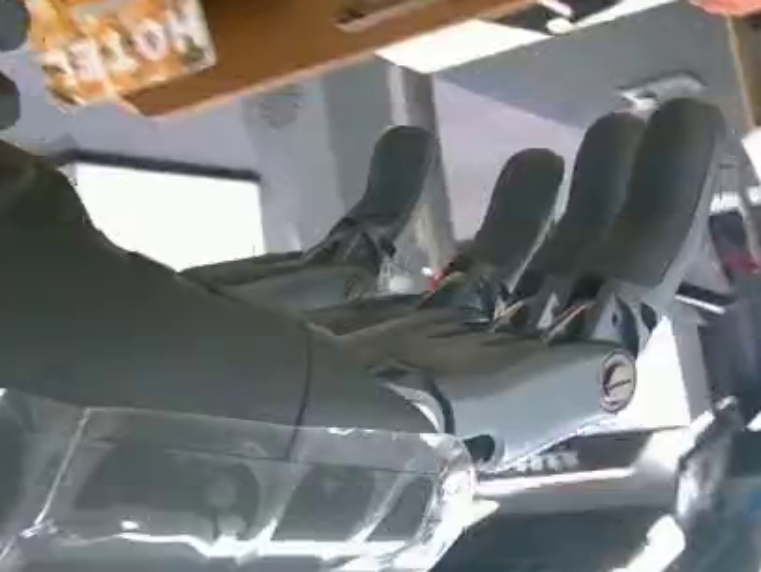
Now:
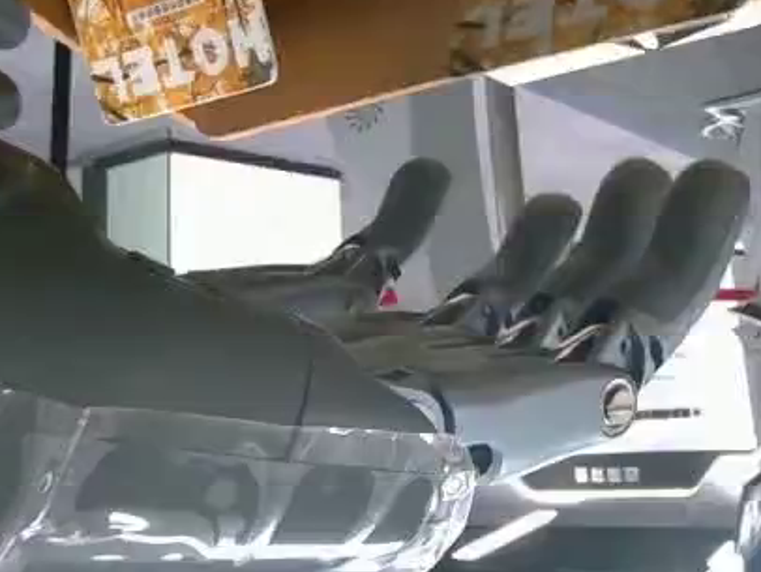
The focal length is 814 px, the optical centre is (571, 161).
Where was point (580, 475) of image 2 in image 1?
[519, 463]
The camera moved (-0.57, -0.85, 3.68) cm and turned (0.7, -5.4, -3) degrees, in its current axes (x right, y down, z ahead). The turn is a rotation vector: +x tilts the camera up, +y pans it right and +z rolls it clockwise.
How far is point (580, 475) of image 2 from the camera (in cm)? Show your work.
Same point in image 1: (519, 463)
Lens distortion: small
With the camera's turn undone = (519, 463) rotated by (-0.7, 5.4, 3) degrees = (580, 472)
Disparity in y = 472 - 475 = -3 px, too small to triangulate
Depth ≈ 690.6 cm
